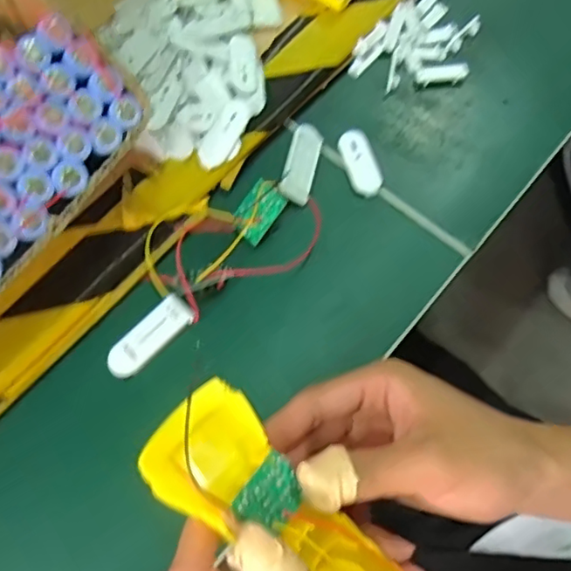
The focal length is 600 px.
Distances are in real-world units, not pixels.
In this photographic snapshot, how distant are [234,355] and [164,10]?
247mm

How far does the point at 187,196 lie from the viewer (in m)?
0.391

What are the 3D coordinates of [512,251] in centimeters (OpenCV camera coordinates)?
(41.2, -6.3, 109.1)

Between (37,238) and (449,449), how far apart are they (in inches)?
9.10

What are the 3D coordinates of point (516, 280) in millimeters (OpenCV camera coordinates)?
(424, -9, 1100)

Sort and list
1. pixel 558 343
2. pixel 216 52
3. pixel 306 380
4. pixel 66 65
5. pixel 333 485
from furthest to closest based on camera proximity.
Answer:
pixel 558 343 > pixel 216 52 > pixel 306 380 > pixel 66 65 > pixel 333 485

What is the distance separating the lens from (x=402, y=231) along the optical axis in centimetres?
40.0

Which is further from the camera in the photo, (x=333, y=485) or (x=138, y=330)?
(x=138, y=330)

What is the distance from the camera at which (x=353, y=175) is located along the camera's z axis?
411 millimetres

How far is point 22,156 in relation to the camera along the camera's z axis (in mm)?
316

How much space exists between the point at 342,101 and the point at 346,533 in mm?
294

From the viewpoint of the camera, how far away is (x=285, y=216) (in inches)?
15.94

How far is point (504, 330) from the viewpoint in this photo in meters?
1.097

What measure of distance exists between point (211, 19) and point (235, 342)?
0.237 m

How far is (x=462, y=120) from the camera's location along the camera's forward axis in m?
0.422

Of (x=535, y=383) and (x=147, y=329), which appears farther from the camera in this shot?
(x=535, y=383)

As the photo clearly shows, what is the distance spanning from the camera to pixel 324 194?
16.02 inches

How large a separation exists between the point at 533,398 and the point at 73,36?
39.50 inches

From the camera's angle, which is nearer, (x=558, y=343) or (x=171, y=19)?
(x=171, y=19)

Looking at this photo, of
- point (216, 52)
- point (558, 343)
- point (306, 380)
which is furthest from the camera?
point (558, 343)

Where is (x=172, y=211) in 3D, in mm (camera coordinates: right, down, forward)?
(-73, -47, 386)

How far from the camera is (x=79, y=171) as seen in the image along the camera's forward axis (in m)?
0.326

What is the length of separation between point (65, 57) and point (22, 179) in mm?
72
